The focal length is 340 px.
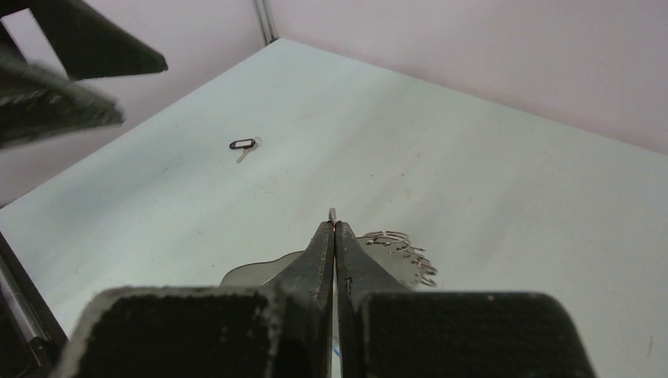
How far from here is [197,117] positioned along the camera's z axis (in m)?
0.687

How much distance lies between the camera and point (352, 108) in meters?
0.652

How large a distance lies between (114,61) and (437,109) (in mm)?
515

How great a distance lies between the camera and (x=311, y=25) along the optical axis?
800mm

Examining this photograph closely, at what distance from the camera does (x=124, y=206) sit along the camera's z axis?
54.6 centimetres

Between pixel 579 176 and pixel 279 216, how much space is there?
0.442 m

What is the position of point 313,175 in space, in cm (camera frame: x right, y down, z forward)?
(-3.8, -2.4, 54.8)

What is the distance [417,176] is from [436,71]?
267 mm

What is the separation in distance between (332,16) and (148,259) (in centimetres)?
60.8

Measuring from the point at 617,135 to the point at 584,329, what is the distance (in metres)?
0.342

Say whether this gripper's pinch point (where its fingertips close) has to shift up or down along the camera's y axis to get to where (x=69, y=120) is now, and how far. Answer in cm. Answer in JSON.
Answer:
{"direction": "up", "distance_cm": 5.6}

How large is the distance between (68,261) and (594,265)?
0.705 metres

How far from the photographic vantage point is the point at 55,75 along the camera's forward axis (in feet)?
0.584

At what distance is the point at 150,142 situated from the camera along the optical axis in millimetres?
652

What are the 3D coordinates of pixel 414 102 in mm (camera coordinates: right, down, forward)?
(148, -167, 643)

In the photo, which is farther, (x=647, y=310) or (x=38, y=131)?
(x=647, y=310)

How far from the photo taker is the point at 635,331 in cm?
35.2

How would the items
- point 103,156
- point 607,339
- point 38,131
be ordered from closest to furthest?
1. point 38,131
2. point 607,339
3. point 103,156

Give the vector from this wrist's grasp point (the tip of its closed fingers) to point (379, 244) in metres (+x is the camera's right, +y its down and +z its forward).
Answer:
(0.057, 0.055, 0.300)

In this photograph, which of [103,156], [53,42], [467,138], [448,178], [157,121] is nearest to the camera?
[53,42]

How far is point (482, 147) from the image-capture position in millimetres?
548

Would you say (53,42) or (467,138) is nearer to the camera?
(53,42)

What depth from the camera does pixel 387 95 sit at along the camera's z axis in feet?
2.191

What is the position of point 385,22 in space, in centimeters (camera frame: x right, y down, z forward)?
(9.7, -33.3, 66.9)

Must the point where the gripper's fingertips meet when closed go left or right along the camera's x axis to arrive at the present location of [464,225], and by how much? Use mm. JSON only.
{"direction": "right", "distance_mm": 173}

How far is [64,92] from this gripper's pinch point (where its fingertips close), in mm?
162

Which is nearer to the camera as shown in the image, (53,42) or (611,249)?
(53,42)
